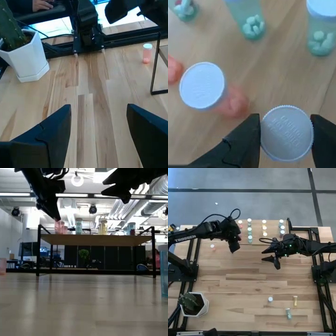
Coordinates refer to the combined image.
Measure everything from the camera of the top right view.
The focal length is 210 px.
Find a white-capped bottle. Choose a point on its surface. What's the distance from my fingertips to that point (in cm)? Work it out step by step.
Where the fingertips would meet: at (288, 124), depth ≈ 11.0 cm
White-capped bottle: at (286, 134), depth ≈ 9.8 cm
Forward = object depth - fingertip depth = 9.8 - 11.0 = -1.2 cm
Right of the fingertips ≈ -0.2 cm
Down from the fingertips ≈ 0.2 cm
Straight-line distance = √(forward² + right² + down²) = √((-1.2)² + (-0.2)² + 0.2²) = 1.2 cm
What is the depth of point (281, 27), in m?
0.180
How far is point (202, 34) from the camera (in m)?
0.191
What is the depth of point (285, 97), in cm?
16.4
